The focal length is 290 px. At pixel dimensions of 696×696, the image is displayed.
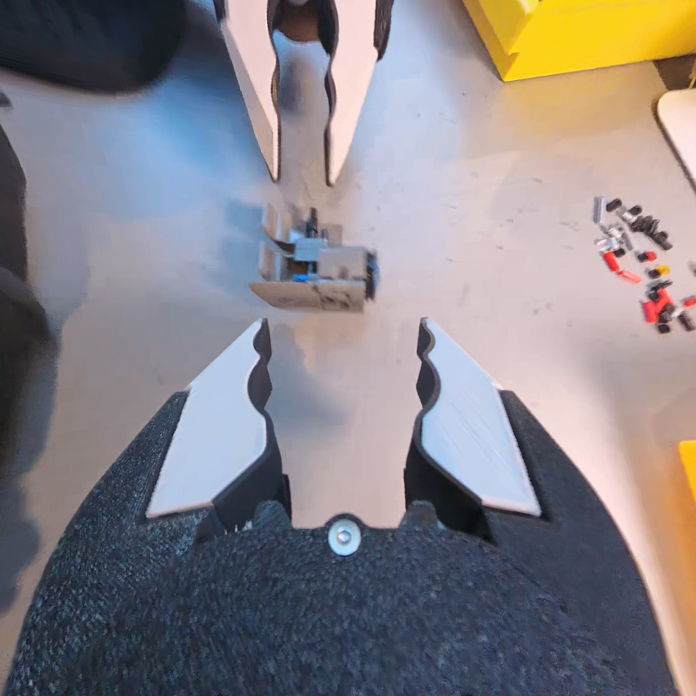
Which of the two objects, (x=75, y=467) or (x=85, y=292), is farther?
(x=85, y=292)

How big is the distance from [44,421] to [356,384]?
175 mm

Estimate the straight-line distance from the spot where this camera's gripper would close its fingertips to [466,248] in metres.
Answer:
0.125

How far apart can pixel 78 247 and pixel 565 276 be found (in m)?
0.337

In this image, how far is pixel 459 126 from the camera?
0.795 ft

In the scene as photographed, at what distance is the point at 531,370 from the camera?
20.3 centimetres

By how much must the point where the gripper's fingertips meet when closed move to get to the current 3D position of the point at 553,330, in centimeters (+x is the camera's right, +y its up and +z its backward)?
(14.9, -0.2, -5.9)

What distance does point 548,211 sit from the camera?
23.5 cm

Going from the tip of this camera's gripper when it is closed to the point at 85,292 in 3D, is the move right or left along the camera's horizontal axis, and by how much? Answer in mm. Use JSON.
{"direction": "left", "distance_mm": 160}

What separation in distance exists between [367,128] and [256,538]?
0.904 feet

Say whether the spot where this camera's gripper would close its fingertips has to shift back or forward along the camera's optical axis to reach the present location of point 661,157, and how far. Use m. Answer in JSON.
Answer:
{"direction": "forward", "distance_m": 0.110}

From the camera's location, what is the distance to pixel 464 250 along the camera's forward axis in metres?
0.218

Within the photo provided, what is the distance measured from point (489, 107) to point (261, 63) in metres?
0.209

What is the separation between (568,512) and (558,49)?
1.169ft

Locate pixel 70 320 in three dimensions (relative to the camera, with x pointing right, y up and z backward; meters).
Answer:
(-0.165, 0.016, -0.174)

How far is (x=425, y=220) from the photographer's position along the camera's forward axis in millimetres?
219

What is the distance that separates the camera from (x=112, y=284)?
181mm

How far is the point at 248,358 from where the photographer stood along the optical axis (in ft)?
0.338

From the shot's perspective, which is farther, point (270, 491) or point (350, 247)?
point (350, 247)

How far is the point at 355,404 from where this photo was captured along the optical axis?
184 mm

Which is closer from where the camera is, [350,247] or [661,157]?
[350,247]

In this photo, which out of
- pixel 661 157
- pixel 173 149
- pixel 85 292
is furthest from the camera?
pixel 661 157

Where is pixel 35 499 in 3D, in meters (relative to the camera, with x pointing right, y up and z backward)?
(-0.163, -0.079, -0.153)

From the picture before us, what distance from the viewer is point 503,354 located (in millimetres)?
203

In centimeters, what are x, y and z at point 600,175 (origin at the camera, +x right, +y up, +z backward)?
(21.6, 14.7, -24.9)

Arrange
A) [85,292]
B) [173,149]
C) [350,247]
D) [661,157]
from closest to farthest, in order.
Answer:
[350,247]
[85,292]
[173,149]
[661,157]

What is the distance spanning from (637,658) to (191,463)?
0.276 ft
